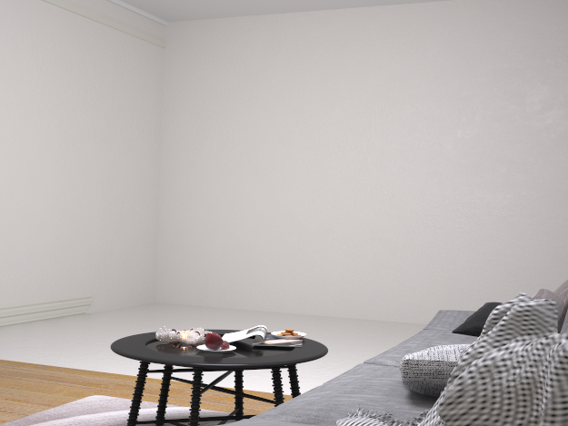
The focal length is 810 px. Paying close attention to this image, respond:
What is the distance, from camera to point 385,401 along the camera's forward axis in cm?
244

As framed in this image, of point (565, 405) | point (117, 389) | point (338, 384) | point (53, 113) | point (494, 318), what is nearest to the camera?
point (565, 405)

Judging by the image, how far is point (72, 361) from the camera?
5.47 m

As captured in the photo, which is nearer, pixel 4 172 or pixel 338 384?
pixel 338 384

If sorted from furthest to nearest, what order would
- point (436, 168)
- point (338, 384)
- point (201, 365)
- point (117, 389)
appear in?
point (436, 168)
point (117, 389)
point (201, 365)
point (338, 384)

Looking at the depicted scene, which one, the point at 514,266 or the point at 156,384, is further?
the point at 514,266

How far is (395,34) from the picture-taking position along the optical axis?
8.16 meters

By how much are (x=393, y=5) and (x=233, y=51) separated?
1841 mm

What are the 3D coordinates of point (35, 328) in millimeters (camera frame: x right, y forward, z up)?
(-2130, 6921, -990)

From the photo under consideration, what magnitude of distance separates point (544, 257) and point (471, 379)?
242 inches

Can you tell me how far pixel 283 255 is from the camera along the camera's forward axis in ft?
28.2

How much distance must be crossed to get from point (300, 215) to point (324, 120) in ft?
3.41

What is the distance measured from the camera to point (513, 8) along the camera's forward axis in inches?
304

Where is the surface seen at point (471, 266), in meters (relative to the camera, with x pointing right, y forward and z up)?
(1.82, 7.83, -0.52)

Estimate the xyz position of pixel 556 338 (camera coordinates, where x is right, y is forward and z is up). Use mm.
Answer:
(572, 1693, -263)

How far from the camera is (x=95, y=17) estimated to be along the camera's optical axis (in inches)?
314

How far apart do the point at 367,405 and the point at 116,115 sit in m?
6.53

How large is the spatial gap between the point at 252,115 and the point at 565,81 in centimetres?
324

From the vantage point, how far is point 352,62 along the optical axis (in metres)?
8.34

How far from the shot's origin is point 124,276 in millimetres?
8603

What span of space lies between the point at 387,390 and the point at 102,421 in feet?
5.75

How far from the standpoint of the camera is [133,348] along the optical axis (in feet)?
11.0
